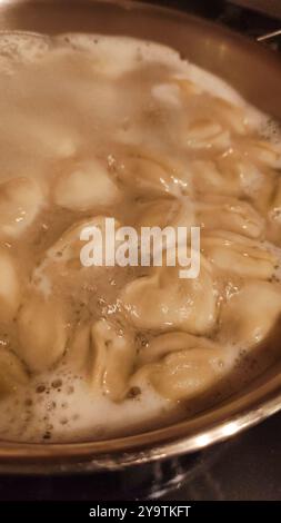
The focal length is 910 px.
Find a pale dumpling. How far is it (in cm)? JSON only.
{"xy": [172, 301], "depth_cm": 47.7}
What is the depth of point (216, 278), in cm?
49.5
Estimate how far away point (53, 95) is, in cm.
59.7
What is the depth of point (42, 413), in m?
0.443
